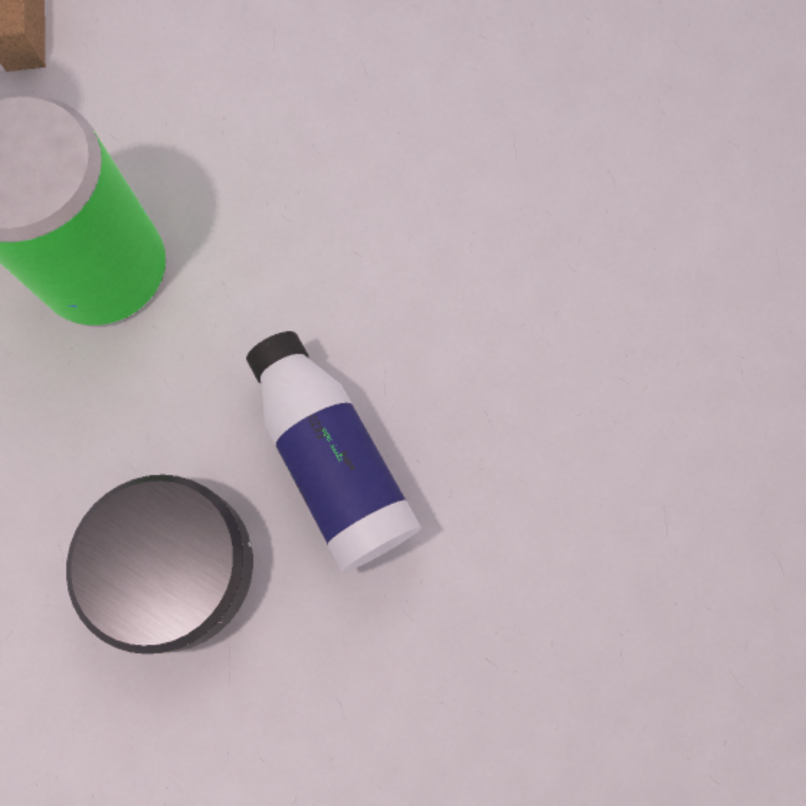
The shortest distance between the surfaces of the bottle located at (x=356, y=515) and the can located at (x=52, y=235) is 7.3cm.
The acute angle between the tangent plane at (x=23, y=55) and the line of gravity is 0°.
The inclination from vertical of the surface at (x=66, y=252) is 0°.
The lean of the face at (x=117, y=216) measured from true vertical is 0°.
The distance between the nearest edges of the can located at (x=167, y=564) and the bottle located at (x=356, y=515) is 3.3cm.
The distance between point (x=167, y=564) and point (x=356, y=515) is 9.3cm.
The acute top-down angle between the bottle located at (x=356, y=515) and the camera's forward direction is 28°.
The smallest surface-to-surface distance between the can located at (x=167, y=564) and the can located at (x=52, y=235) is 9.7cm.
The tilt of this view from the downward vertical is 16°.
